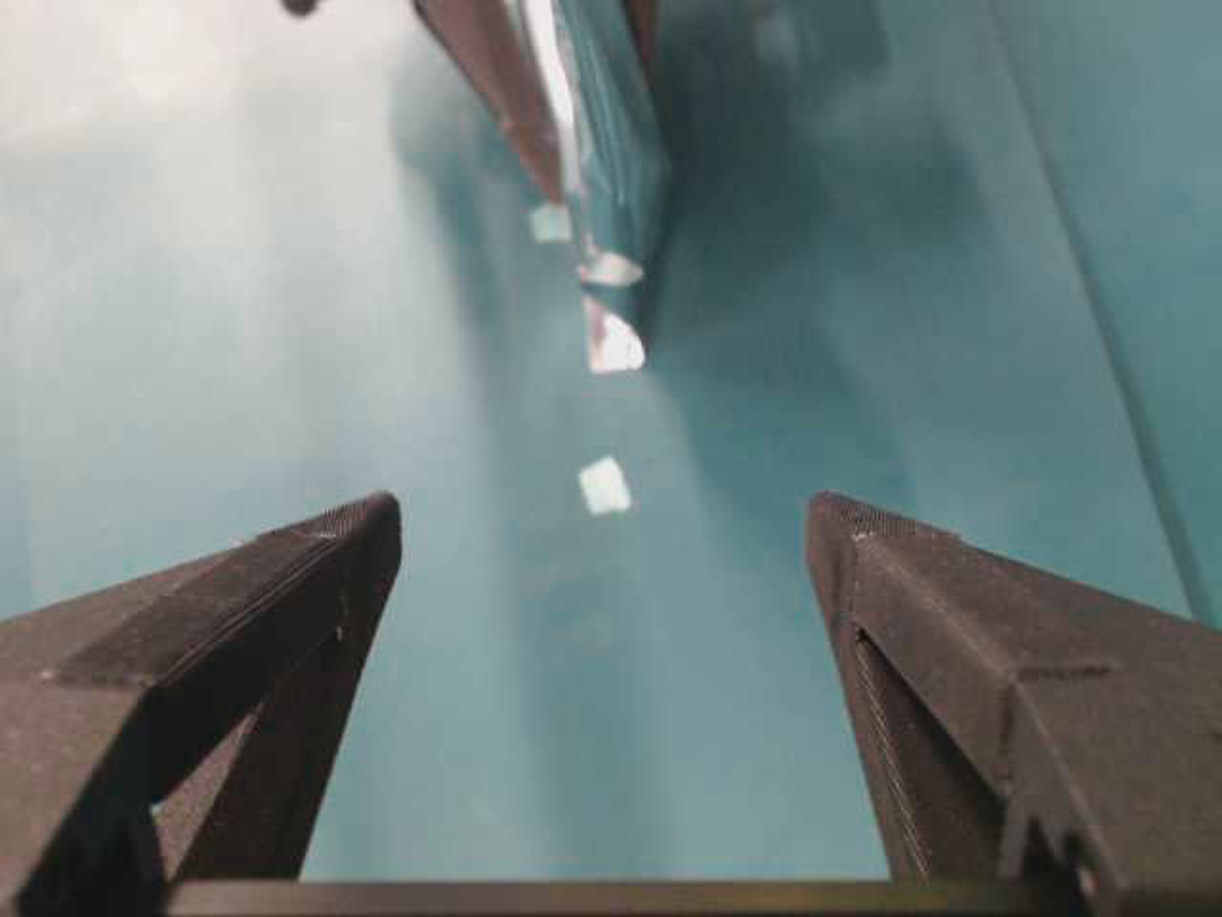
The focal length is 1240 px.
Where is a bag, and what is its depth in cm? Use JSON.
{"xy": [608, 134], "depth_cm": 23.1}
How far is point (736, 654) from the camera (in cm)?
35.4
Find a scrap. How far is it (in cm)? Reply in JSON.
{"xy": [606, 488], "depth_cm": 37.0}
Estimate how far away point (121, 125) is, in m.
0.422
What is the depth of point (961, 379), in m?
0.363
